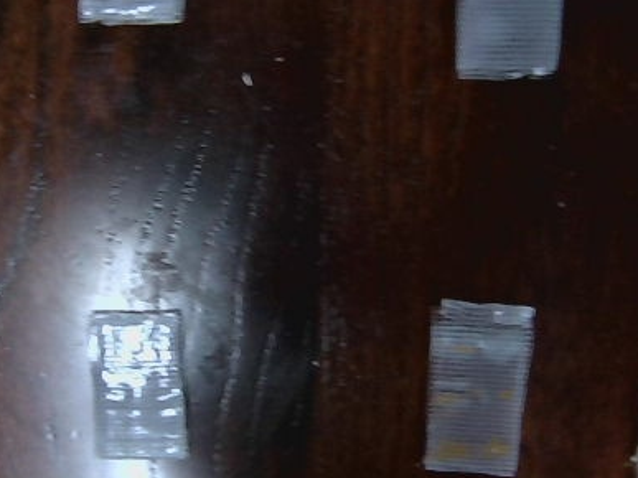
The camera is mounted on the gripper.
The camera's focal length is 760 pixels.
**What's the distance to point x=343, y=53 from the camera position? Give it in inches.**
9.4 inches.

**Now find how far point x=15, y=117 is from point x=556, y=132. Give it in inches.**
6.7 inches.

**What is the Euclidean distance between point x=365, y=393 and point x=343, y=53? Give it in inches.**
4.3 inches.

**distance from camera to point x=15, y=117? Give it in inches.**
9.4 inches.

**Tell me the distance between the camera and point x=556, y=132. Give it in inches.**
9.5 inches.

**Distance of point x=325, y=7 relative to point x=233, y=333? Give it in inches.**
4.2 inches.

